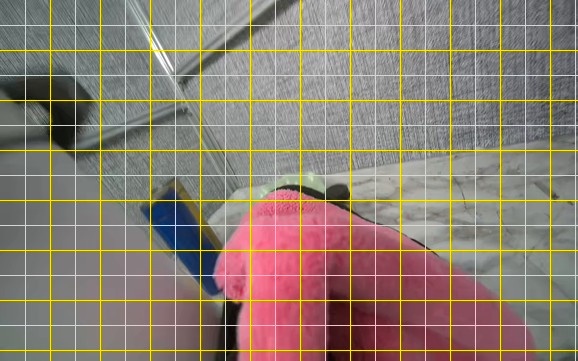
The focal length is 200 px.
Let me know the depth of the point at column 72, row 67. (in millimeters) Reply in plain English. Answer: 540 millimetres, roughly.
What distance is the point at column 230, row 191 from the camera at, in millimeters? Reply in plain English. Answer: It's roughly 880 millimetres from the lens.
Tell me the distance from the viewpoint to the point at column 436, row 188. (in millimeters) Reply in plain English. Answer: It's 402 millimetres away.
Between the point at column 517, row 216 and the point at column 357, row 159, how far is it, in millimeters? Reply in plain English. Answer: ~348 millimetres
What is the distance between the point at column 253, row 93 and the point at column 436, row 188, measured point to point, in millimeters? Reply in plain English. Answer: Straight line: 559 millimetres.
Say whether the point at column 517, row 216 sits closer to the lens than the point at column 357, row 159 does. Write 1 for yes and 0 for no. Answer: 1
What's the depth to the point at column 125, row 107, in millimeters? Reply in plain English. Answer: Somewhere near 626 millimetres.
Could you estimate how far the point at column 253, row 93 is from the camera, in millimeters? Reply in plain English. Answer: It's roughly 672 millimetres from the lens.
